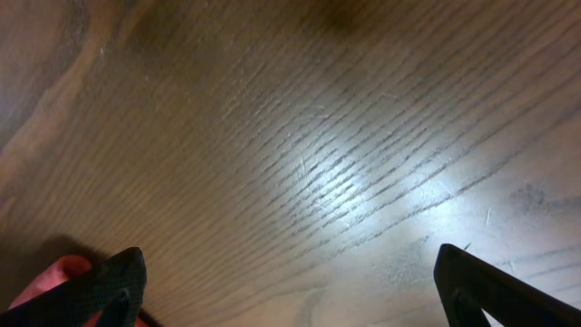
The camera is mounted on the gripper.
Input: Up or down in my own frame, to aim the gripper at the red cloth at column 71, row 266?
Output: down
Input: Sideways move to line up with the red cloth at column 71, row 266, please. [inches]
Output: left: 6.1 inches
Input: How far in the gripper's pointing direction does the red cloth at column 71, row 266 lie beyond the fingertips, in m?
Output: roughly 0.086 metres
